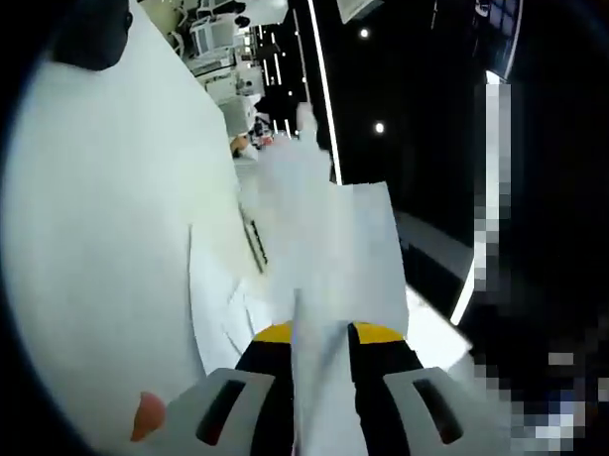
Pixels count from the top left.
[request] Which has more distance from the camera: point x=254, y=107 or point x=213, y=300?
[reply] point x=254, y=107
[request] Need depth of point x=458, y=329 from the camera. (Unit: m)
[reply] Maybe 2.25 metres.
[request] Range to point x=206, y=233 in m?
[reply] 0.28 metres or so.
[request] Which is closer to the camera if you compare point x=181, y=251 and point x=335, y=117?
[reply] Point x=181, y=251 is in front.
